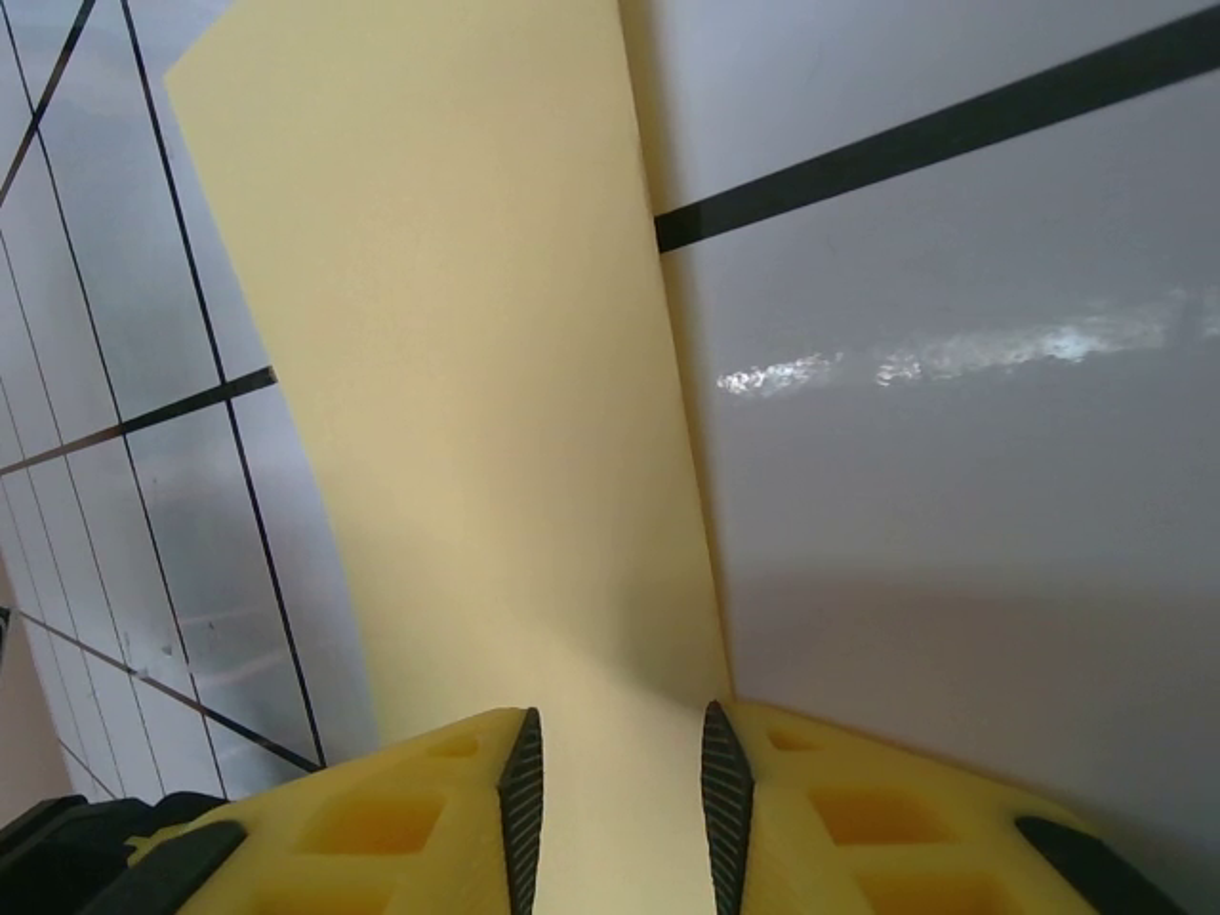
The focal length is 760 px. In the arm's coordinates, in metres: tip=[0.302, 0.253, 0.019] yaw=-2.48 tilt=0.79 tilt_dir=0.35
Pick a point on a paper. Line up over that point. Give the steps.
Paper: pixel (479, 382)
Going straight down, the gripper lands at: (667, 716)
Offset right in the image ≈ -0.034 m
Offset up in the image ≈ 0.042 m
Image right, in the arm's axes = (cos(yaw), sin(yaw)) = (cos(-2.48), sin(-2.48)) = (-0.789, -0.614)
Image up, in the arm's axes = (-sin(yaw), cos(yaw)) = (0.614, -0.789)
Move = offset right × image right + offset up × image up = -0.034 × (-0.789, -0.614) + 0.042 × (0.614, -0.789) = (0.053, -0.012) m
New position = tip + move = (0.302, 0.253) + (0.053, -0.012) = (0.355, 0.241) m
Length of the move = √(0.053² + (-0.012)²) = 0.054 m
Lined up before the move (within 0.02 m)? 0.054 ≥ 0.02, so no
